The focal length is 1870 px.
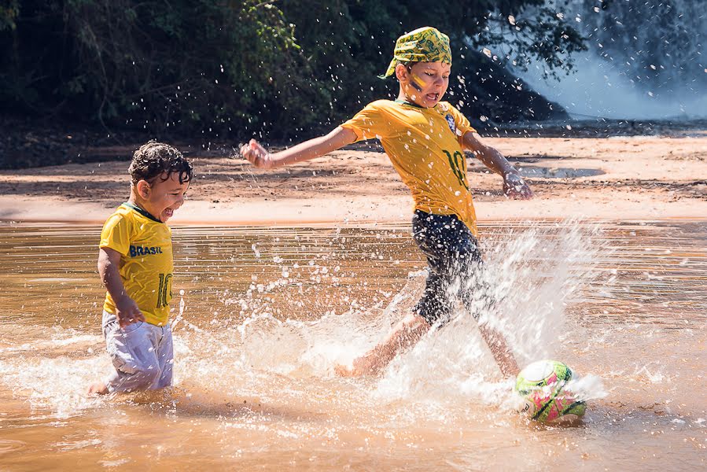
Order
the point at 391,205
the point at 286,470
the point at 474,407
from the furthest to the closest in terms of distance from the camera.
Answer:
the point at 391,205 → the point at 474,407 → the point at 286,470

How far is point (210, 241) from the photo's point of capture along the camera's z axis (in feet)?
59.1

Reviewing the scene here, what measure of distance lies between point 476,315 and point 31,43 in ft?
104

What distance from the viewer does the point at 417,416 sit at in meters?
8.08

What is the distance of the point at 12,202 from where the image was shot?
24062 millimetres

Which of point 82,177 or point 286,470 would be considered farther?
point 82,177

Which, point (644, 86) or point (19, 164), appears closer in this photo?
point (19, 164)

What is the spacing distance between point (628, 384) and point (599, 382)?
0.77 metres

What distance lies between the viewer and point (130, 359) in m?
8.43

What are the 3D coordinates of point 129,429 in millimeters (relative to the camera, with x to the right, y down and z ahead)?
(-928, 799, 7730)

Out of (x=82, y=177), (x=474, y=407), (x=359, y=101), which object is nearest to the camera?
(x=474, y=407)

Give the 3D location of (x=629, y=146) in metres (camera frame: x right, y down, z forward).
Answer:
(5.24, -1.69, 35.44)

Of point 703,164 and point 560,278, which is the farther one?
point 703,164

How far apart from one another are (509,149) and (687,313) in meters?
24.6

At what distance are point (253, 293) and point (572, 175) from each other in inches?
642

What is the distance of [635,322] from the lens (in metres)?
11.4

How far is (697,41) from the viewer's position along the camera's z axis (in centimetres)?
6775

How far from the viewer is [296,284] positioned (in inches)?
540

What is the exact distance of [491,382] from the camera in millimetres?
9031

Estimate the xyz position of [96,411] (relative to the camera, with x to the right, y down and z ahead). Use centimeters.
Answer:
(-114, 77, 827)

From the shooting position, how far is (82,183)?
27.4 metres

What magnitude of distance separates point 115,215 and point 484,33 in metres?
45.2

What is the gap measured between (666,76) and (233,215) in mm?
50333
